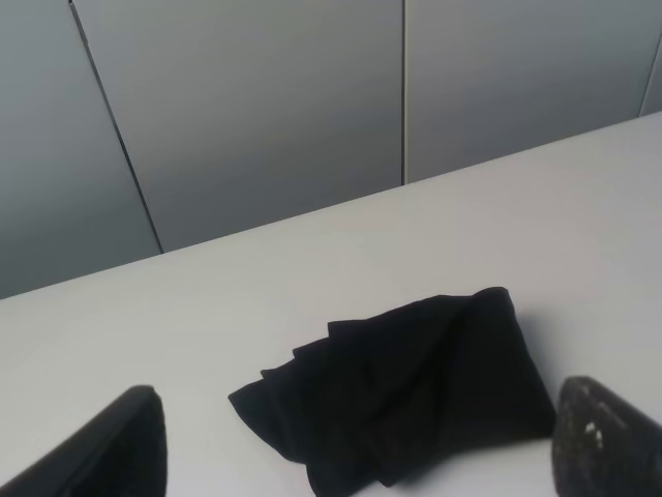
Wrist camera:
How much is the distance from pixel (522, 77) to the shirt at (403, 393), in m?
approx. 0.58 meters
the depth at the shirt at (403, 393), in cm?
approx. 57 centimeters
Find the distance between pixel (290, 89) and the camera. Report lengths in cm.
approx. 85 centimeters
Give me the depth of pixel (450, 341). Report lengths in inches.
approx. 23 inches
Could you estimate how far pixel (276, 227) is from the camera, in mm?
approx. 798 millimeters
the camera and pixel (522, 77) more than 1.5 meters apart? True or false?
false
